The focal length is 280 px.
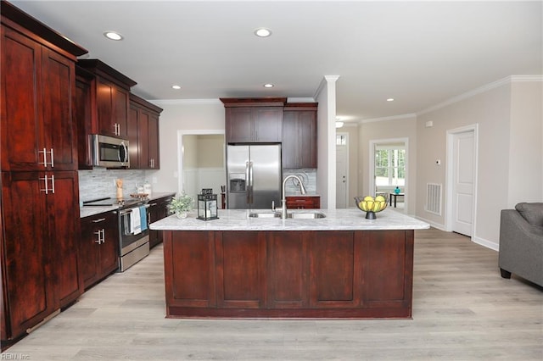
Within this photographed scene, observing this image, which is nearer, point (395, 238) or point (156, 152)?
point (395, 238)

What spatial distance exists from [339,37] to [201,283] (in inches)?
107

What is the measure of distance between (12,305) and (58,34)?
2.13 m

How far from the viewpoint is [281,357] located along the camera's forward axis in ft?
6.40

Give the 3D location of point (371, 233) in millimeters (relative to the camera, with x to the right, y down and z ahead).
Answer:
(853, 454, 2367)

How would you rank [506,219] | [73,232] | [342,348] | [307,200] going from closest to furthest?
1. [342,348]
2. [73,232]
3. [506,219]
4. [307,200]

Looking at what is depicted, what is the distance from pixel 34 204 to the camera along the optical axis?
7.06 feet

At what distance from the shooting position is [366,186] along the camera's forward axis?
7754mm

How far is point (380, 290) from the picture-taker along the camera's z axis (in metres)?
2.39

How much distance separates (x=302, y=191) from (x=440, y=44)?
221 centimetres

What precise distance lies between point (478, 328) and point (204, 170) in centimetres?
677

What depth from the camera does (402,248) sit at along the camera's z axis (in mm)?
2375

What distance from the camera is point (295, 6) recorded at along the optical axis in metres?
2.27

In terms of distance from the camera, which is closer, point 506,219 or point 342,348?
point 342,348

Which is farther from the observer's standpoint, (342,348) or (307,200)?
(307,200)

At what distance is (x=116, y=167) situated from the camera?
149 inches

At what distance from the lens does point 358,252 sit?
93.4 inches

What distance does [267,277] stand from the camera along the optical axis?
2398 millimetres

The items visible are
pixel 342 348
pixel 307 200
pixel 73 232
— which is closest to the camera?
pixel 342 348

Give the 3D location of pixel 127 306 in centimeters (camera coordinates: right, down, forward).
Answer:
(-140, 123, 269)

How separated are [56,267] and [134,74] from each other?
2771 millimetres

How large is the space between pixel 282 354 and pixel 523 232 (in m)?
2.98

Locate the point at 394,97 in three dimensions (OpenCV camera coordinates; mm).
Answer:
(2347, -1583, 5297)
